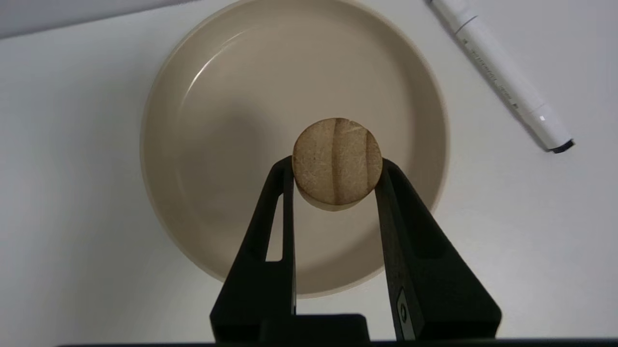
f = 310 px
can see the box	No
depth reading for the brown plate near 207,97 (cm)	24.5
tan wooden cylinder pixel	337,161
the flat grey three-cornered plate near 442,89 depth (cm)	Can't see any flat grey three-cornered plate
